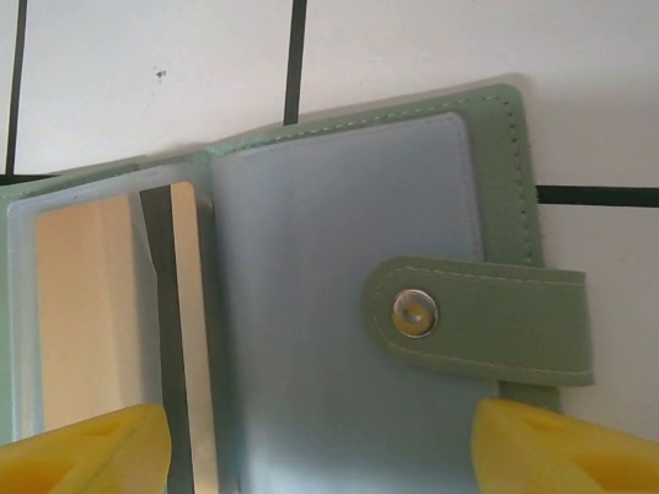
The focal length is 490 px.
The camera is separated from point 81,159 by 145 millimetres.
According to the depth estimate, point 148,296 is 123 millimetres from the camera.
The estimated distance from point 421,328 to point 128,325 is 75 millimetres.
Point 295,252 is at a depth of 116 millimetres.
